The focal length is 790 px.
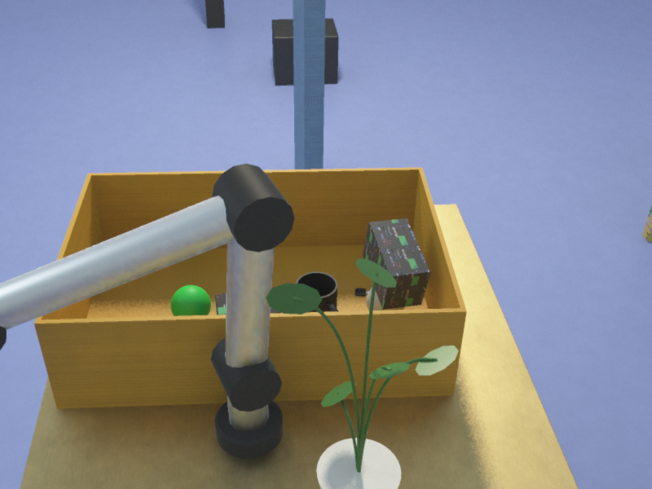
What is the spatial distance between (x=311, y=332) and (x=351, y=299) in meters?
0.280

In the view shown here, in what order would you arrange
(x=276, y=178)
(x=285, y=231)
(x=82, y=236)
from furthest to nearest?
(x=276, y=178), (x=82, y=236), (x=285, y=231)

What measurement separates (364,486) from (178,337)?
1.109 feet

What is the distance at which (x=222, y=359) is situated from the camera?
106.2cm

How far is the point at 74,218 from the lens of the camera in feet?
4.238

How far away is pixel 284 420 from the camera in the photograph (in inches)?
46.21

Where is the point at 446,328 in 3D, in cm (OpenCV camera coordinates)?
(17.2, 12.1, 113.6)

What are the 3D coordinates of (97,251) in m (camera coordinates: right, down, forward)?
(-0.272, 0.008, 0.942)

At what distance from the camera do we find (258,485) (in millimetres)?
1079

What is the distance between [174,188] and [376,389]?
1.730 feet

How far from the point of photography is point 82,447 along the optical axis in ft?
3.701

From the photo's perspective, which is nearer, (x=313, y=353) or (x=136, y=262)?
(x=136, y=262)

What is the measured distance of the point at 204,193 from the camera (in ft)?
4.718

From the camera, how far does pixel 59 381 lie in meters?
1.152

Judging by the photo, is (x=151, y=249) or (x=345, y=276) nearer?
(x=151, y=249)

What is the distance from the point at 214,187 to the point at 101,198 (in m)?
0.565

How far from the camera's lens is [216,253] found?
4.924ft
